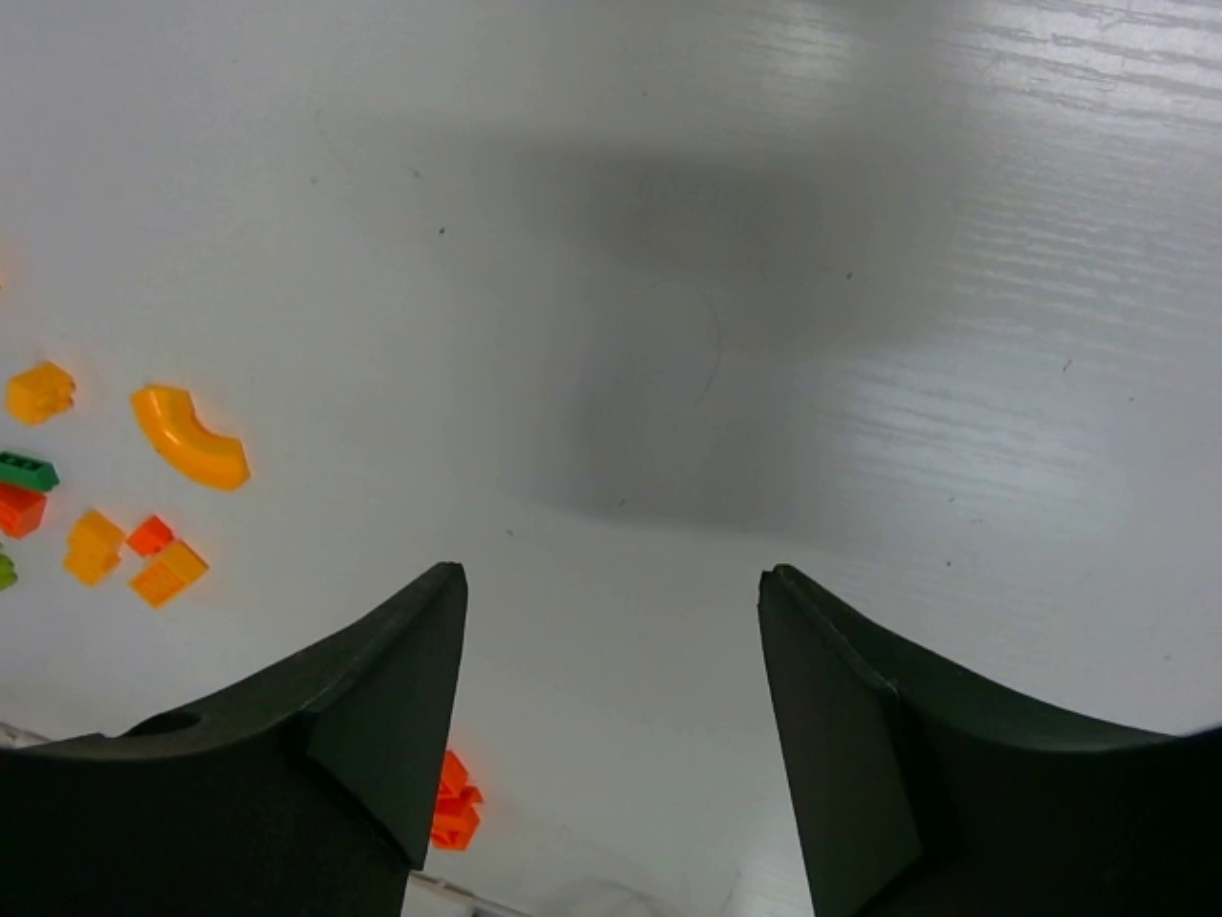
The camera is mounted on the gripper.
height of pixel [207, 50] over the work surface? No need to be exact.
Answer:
about 0 cm
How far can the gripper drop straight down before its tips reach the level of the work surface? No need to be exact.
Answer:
about 6 cm
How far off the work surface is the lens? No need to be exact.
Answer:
about 17 cm
